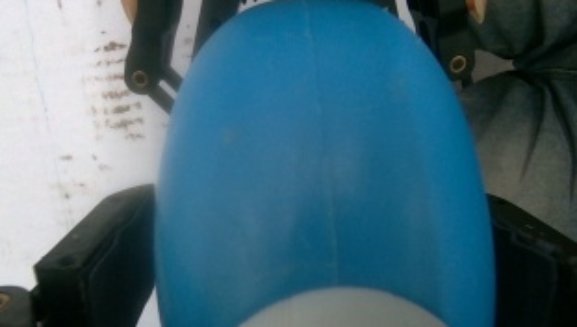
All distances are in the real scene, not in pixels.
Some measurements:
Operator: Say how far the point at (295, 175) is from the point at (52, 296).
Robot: ~1.9 in
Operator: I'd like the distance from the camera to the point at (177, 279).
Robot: ~2.7 in
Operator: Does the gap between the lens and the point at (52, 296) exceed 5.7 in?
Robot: no
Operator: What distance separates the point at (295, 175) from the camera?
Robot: ~2.7 in
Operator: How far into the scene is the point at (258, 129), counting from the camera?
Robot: ~2.7 in
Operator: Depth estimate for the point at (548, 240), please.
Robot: ~3.1 in
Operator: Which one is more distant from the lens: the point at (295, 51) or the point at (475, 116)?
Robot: the point at (475, 116)
